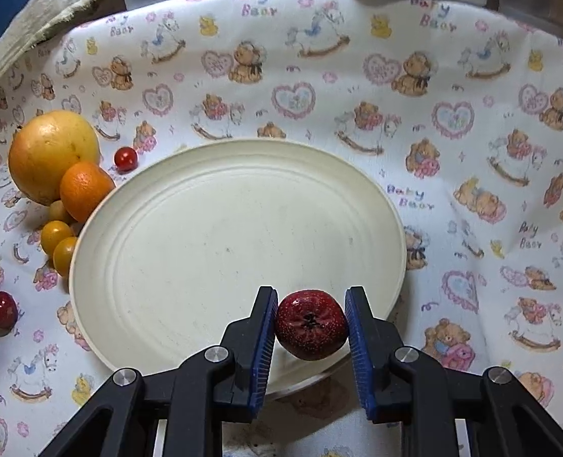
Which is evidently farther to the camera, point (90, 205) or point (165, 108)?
point (165, 108)

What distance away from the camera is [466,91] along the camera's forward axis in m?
0.19

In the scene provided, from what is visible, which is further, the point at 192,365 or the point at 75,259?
the point at 75,259

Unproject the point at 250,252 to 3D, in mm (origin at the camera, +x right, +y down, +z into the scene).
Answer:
(-18, 14, 186)

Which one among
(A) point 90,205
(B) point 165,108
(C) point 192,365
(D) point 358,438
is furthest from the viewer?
(B) point 165,108

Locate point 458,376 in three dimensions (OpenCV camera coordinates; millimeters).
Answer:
(46, 41, 67)

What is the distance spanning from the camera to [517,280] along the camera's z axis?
0.18 m

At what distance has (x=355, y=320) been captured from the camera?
96 mm

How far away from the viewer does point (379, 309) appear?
133mm

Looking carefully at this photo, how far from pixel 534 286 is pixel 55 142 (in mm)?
389

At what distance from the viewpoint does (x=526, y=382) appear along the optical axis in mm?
118

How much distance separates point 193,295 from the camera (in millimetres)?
166

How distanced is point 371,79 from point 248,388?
22.2cm

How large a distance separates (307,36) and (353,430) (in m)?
0.25

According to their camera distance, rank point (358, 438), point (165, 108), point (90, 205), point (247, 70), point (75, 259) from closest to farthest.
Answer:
point (358, 438)
point (75, 259)
point (90, 205)
point (247, 70)
point (165, 108)

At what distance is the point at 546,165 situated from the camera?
0.18m

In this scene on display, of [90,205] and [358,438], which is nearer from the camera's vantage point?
[358,438]

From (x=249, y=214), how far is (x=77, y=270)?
120 millimetres

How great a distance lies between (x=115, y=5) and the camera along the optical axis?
0.806 ft

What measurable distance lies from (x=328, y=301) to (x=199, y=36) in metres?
0.22

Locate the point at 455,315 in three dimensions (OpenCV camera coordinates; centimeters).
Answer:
(9.4, 4.9, 14.6)

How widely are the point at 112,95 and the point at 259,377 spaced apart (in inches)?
12.21

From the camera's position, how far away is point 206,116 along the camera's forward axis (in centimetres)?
26.4
